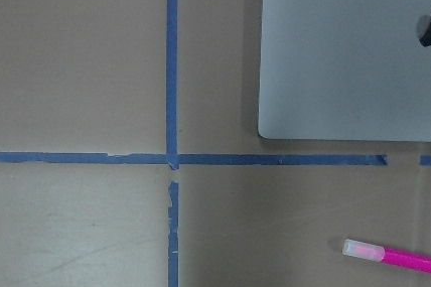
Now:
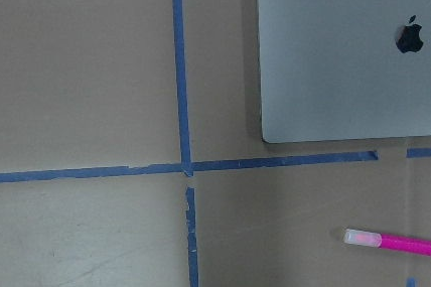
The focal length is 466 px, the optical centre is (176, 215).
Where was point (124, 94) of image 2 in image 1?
[108, 73]
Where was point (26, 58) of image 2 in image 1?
[1, 26]
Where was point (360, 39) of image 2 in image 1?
[376, 27]
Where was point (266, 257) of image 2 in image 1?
[254, 264]
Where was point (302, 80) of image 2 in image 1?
[308, 69]
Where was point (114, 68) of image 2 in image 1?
[98, 44]
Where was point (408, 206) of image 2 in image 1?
[417, 219]
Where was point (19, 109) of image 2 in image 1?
out of view
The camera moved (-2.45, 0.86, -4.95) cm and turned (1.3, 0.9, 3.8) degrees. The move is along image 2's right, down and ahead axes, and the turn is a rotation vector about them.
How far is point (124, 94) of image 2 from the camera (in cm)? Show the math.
In image 1: (108, 73)
Lens distortion: small
Corrected for the turn = (108, 73) rotated by (-1.3, -0.9, -3.8) degrees = (92, 89)
Parallax in x = 92 − 124 = -32 px
Pixels from centre = 92 − 176 = -84 px
Depth = (focal length × move right − pixels from centre × move ahead) / parallax = (466 × (-2.45) − (-84) × (-4.95)) / (-32) = (-1141.7 − 415.8) / (-32) = -1557.5 / (-32) = 48.7 cm
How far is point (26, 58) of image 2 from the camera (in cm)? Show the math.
In image 1: (1, 26)
Lens distortion: small
Corrected for the turn = (1, 26) rotated by (-1.3, -0.9, -3.8) degrees = (-18, 49)
Parallax in x = -18 − 26 = -44 px
Pixels from centre = -18 − 176 = -194 px
Depth = (focal length × move right − pixels from centre × move ahead) / parallax = (466 × (-2.45) − (-194) × (-4.95)) / (-44) = (-1141.7 − 960.3) / (-44) = -2102 / (-44) = 47.8 cm
